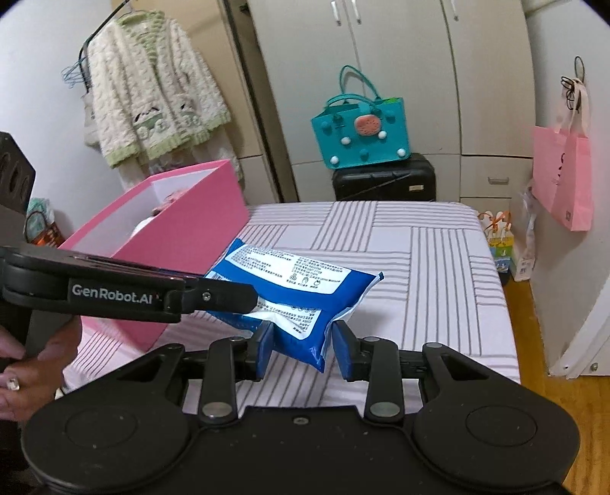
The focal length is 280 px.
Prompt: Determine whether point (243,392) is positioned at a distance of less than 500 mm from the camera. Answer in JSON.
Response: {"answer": true}

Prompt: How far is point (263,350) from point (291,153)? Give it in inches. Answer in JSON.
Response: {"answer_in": 44.2}

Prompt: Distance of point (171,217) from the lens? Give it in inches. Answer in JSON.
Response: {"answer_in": 12.1}

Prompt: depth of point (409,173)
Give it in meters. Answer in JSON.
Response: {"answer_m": 0.835}

